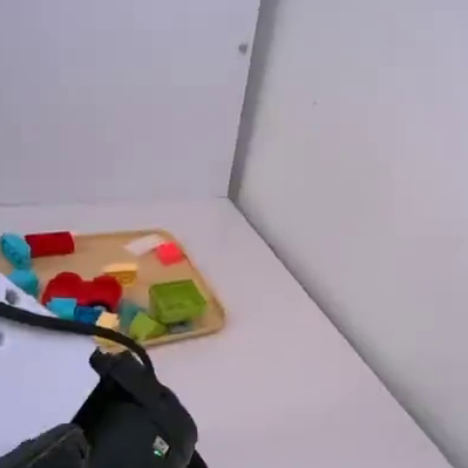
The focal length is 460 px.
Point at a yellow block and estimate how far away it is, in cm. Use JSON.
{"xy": [123, 272], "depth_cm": 67.4}
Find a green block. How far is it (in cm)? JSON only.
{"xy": [176, 302], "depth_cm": 63.4}
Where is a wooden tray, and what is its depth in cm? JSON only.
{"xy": [97, 250], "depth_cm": 74.3}
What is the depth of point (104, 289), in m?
0.63
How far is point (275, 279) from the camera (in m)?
0.81
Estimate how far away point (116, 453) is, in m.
0.17
